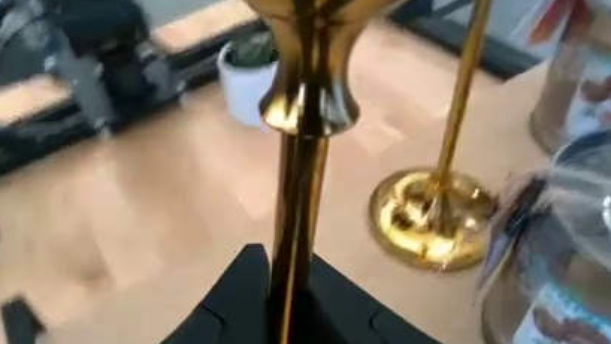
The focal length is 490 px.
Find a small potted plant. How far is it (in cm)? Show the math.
Pixel: (244, 68)
Edge pixels: (247, 33), (247, 124)
Apparent size = 124 - 33 = 91 px
Real size ≈ 10.1 cm
Distance = focal length * real size / apparent size = 490 * 10.1 / 91 = 54.4 cm
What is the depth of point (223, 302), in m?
0.076
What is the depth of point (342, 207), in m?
0.268
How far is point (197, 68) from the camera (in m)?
0.640
